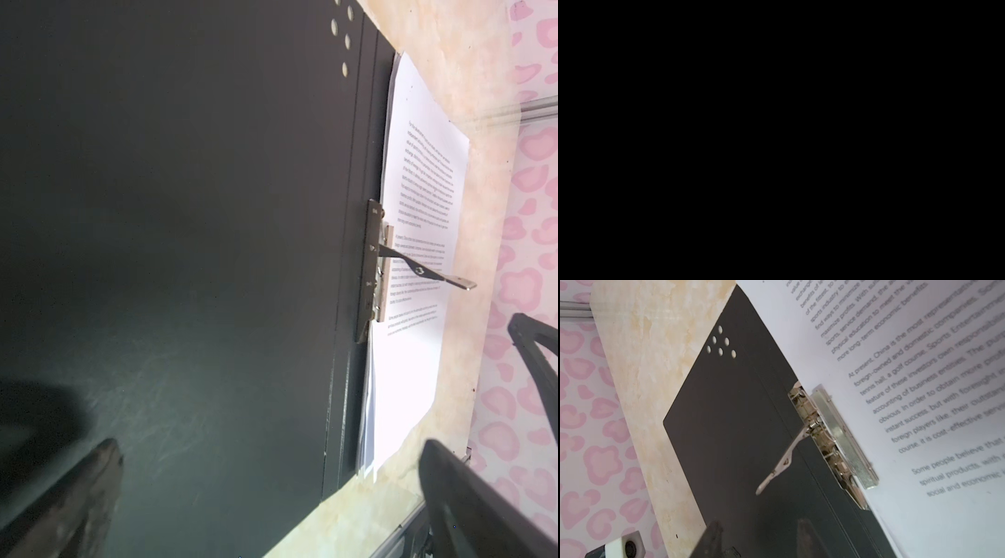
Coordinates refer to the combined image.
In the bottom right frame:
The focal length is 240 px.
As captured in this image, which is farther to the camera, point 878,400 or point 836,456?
point 836,456

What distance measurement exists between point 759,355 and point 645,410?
322 millimetres

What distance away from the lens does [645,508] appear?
582 mm

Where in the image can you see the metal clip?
[834, 442]

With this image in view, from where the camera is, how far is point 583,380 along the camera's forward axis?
21.39 inches

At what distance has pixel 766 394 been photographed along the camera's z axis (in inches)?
8.32

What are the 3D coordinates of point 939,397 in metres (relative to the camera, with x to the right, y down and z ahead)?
(0.081, -0.011, 0.132)

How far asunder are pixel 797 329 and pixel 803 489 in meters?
0.124

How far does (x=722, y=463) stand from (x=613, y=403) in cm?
48.3

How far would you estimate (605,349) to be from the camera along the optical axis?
506 millimetres

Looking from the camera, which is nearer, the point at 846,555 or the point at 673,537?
the point at 846,555

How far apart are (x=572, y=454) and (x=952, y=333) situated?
27.18 inches

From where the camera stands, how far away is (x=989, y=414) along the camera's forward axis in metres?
0.122

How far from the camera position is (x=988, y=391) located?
120 millimetres

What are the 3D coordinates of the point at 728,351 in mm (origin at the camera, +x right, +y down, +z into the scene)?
(-56, -65, 232)

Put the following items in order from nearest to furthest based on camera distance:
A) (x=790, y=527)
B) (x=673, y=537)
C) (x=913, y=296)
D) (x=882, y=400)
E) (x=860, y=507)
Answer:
1. (x=913, y=296)
2. (x=882, y=400)
3. (x=860, y=507)
4. (x=790, y=527)
5. (x=673, y=537)

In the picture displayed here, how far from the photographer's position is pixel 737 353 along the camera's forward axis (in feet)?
0.735

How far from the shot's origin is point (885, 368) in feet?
0.471
